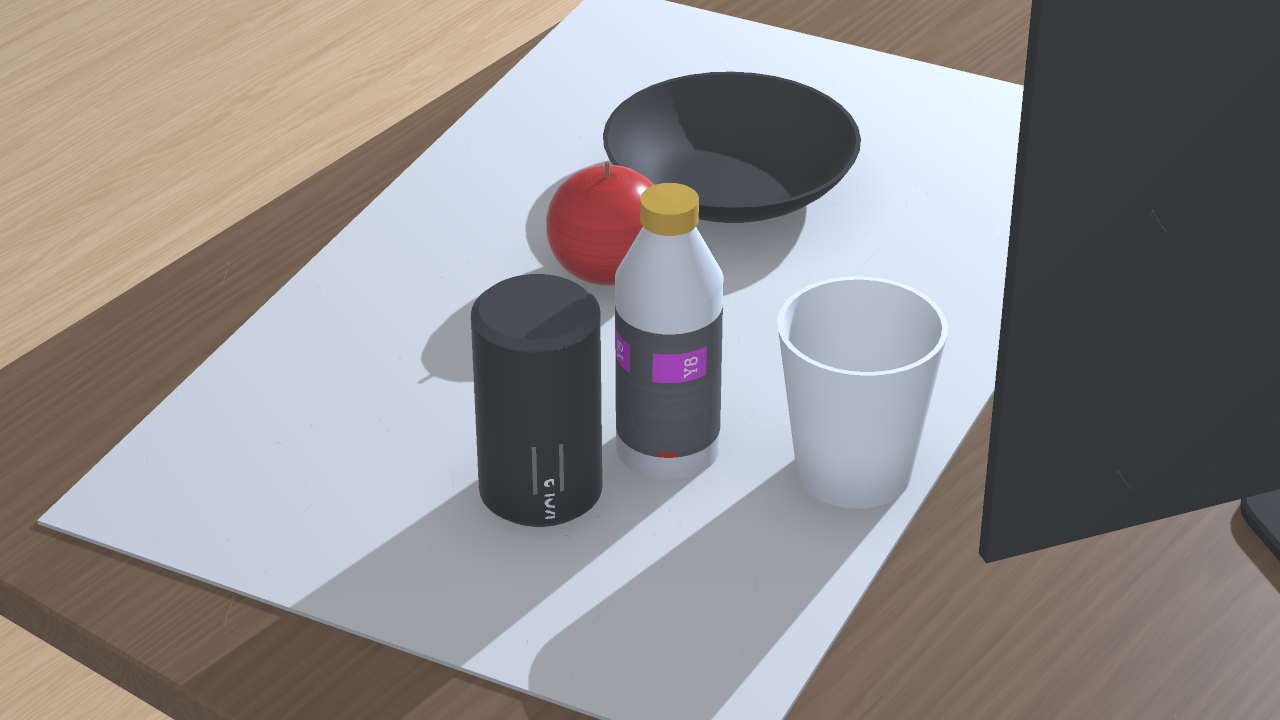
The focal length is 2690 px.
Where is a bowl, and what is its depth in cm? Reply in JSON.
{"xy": [736, 142], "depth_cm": 171.8}
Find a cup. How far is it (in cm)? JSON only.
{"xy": [854, 410], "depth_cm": 138.0}
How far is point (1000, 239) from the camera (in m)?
1.637
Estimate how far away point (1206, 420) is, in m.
1.270
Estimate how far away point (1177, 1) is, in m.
1.119
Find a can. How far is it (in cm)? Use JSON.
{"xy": [538, 399], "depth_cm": 136.4}
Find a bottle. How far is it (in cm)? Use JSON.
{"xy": [668, 341], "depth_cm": 139.6}
